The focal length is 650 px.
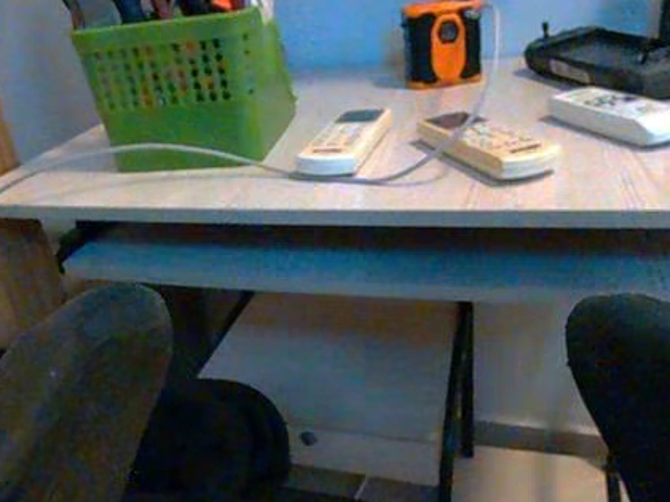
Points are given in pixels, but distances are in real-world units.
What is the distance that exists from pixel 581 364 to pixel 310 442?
705 mm

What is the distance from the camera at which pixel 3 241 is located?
60.2cm

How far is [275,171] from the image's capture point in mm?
526

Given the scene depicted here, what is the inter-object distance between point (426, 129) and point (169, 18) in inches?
8.92

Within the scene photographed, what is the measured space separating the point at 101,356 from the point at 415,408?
0.720 m

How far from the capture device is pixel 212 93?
524 millimetres

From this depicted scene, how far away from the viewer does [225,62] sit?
1.666ft

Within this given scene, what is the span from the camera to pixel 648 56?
56.8 cm

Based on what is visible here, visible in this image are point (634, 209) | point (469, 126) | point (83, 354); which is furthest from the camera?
point (469, 126)

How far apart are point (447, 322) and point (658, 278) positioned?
1.514 ft

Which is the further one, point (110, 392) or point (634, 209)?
point (634, 209)

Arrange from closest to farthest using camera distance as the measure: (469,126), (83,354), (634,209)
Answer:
1. (83,354)
2. (634,209)
3. (469,126)

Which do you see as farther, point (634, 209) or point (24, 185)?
point (24, 185)

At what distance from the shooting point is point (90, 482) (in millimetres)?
72

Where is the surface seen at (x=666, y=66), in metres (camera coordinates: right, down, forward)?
(0.280, -0.156, 0.549)

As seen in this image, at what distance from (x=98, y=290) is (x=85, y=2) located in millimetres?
486

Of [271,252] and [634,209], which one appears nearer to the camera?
[634,209]

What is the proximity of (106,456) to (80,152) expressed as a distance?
2.021ft

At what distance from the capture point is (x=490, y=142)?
0.467m

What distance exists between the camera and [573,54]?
0.634 meters

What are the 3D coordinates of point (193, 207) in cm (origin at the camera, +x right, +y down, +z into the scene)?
(-10.6, -3.2, 48.3)

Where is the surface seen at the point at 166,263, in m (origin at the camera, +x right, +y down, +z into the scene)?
(-0.146, 0.011, 0.557)

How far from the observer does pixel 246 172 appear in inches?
20.91
